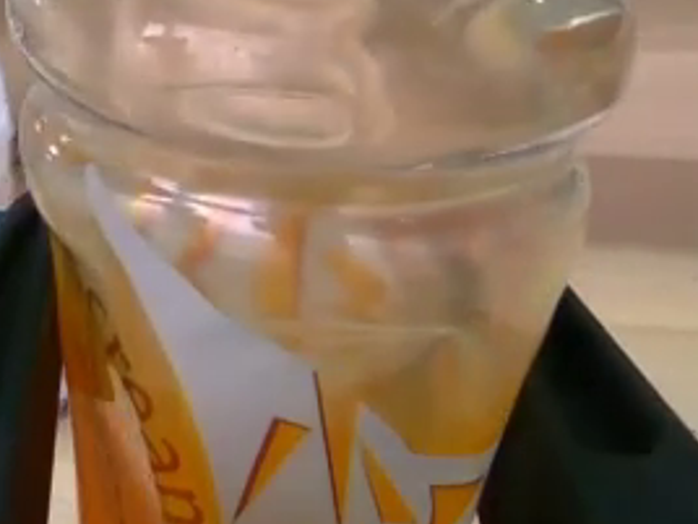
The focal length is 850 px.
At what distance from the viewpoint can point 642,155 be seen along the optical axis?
0.567 m

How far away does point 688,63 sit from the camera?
539 mm

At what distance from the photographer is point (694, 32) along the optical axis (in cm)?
53.0

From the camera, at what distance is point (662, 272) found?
17.82 inches

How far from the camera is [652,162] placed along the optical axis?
0.558m
